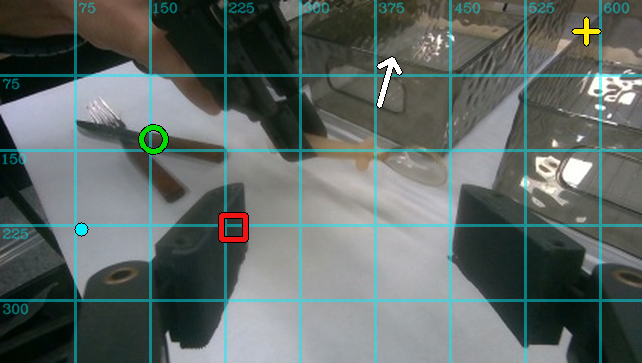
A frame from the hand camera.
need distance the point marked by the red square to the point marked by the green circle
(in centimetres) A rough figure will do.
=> That's roughly 27 cm.
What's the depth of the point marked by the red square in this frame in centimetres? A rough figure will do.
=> Maybe 8 cm.
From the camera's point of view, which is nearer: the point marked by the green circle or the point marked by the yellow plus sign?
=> It looks like the point marked by the yellow plus sign is nearer.
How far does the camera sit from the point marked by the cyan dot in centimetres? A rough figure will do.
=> The point marked by the cyan dot sits about 25 cm away.
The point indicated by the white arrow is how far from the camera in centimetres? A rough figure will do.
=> I'd estimate 24 cm.
